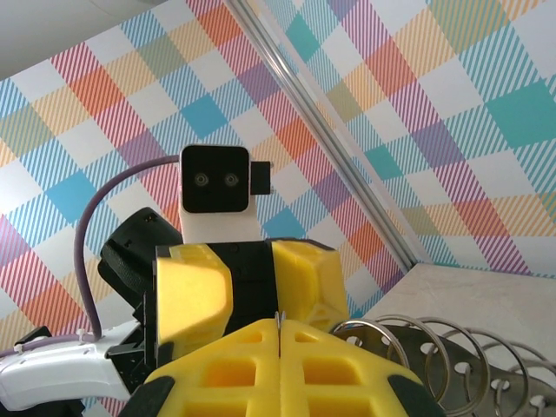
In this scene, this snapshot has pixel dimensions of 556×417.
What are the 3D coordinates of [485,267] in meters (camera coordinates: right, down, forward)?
(0.474, 0.129, 0.759)

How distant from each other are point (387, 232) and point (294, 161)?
33.4 centimetres

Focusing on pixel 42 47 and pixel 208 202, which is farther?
pixel 42 47

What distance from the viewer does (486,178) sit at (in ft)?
2.028

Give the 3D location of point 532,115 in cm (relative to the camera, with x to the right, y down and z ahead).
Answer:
(37.6, -13.7, 49.1)

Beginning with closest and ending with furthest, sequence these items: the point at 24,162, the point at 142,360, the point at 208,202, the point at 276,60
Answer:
the point at 208,202, the point at 142,360, the point at 24,162, the point at 276,60

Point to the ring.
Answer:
[452, 360]

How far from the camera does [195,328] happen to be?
0.120m

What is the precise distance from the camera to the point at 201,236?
209mm

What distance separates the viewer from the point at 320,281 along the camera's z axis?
13.3cm

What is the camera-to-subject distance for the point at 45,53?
0.805 metres

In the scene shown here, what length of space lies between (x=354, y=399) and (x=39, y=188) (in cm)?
85.7

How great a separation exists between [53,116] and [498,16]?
33.32 inches

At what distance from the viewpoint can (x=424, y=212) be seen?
818 mm

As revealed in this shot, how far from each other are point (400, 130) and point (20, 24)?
904 mm

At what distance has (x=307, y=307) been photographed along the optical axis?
14.1cm

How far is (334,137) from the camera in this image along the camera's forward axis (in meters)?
0.921

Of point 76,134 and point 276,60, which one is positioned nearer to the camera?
point 76,134
